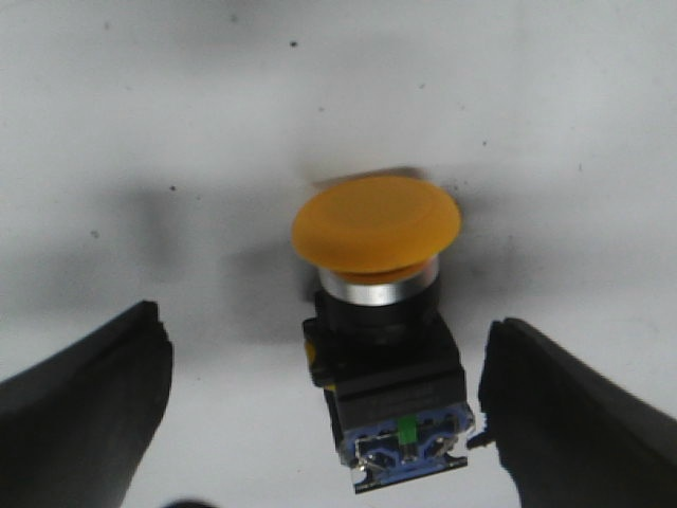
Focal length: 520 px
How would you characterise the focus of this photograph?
Soft and somewhat blurry.
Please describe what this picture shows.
The picture shows an orange mushroom-style push button with a metallic collar and a black and blue body, positioned between two dark gripper fingers over a pale surface.
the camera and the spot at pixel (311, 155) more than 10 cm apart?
yep
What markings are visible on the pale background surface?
The pale surface is scattered with small dark specks.
